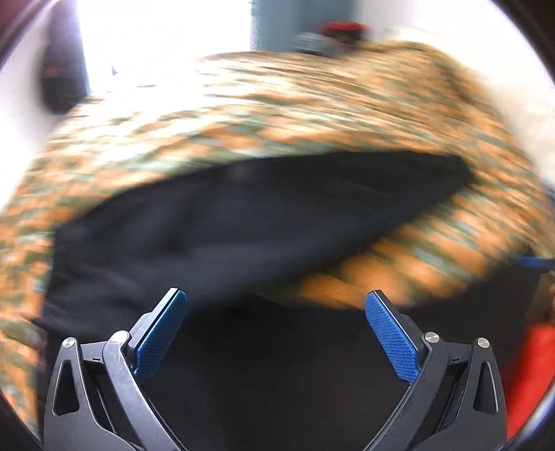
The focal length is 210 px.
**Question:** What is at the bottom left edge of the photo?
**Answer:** It is a gripper finger with a blue pad and dark metal parts.

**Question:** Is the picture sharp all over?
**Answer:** No, the background is blurry while the gripper fingers look sharper.

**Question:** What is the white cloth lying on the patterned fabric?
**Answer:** The cloth is black, not white.

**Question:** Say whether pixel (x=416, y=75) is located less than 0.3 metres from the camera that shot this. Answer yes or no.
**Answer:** No.

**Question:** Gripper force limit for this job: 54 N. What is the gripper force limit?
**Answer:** 54 N

